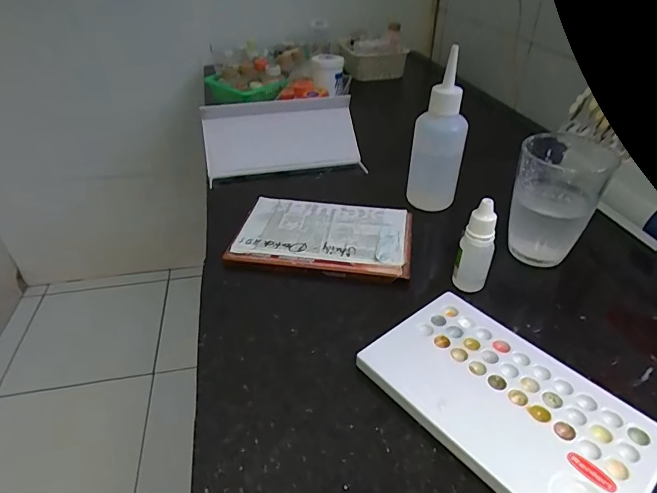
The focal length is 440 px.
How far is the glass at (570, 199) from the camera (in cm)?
35.2
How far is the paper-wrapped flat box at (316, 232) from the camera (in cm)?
38.5
